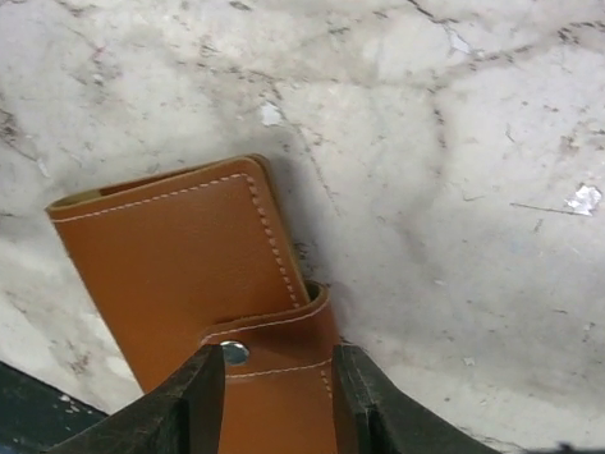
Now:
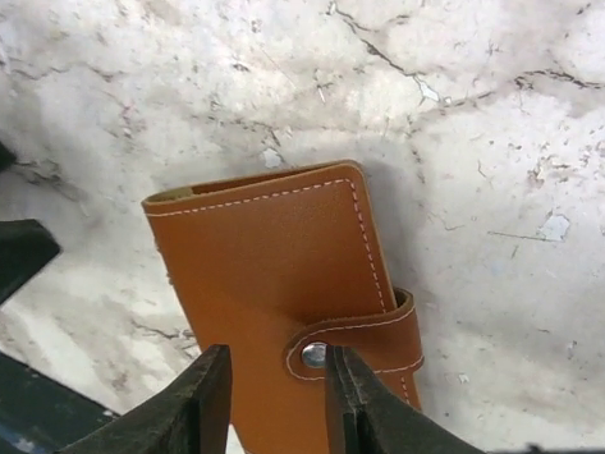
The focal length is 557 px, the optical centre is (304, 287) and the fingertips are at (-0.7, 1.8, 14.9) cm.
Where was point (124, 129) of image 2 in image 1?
[95, 76]
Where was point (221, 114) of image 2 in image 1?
[214, 61]
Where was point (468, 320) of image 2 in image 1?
[480, 299]
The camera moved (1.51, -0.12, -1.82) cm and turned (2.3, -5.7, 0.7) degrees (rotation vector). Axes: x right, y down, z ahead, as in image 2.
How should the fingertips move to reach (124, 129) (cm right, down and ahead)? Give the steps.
Match in image 1: (95, 76)
Lens distortion: small
Without the rotation = (95, 76) rotated by (-2.3, 5.7, -0.7) degrees = (156, 109)
Shift in x = 156 - 124 = 32 px
Pixels from centre = 156 - 304 = -148 px
Depth = (focal length * move right - pixels from centre * move ahead) / shift = (557 * 1.51 - (-148) * (-1.82)) / 32 = (841.07 - 269.36) / 32 = 571.71 / 32 = 17.9 cm
Right of the camera = (x - centre x) * depth / focal length = (124 - 304) * 17.9 / 557 = -5.8 cm
Down from the camera = (y - centre y) * depth / focal length = (129 - 287) * 17.9 / 557 = -5.1 cm
From the fingertips = (right, down, depth) - fingertips = (-5.8, -5.1, 17.9) - (-0.7, 1.8, 14.9) = (-5.1, -6.9, 3.0) cm
Is that point where the fingertips would close? no
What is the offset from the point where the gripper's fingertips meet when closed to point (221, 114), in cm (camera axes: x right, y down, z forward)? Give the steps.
Match in image 1: (214, 61)
Lens distortion: small
Without the rotation = (214, 61) rotated by (-2.3, 5.7, -0.7) degrees = (269, 90)
Shift in x = 269 - 221 = 48 px
Pixels from centre = 269 - 304 = -35 px
Depth = (focal length * move right - pixels from centre * move ahead) / shift = (557 * 1.51 - (-35) * (-1.82)) / 48 = (841.07 - 63.7) / 48 = 777.37 / 48 = 16.2 cm
Right of the camera = (x - centre x) * depth / focal length = (221 - 304) * 16.2 / 557 = -2.4 cm
Down from the camera = (y - centre y) * depth / focal length = (114 - 287) * 16.2 / 557 = -5.0 cm
From the fingertips = (right, down, depth) - fingertips = (-2.4, -5.0, 16.2) - (-0.7, 1.8, 14.9) = (-1.7, -6.8, 1.3) cm
Is that point where the fingertips would close? no
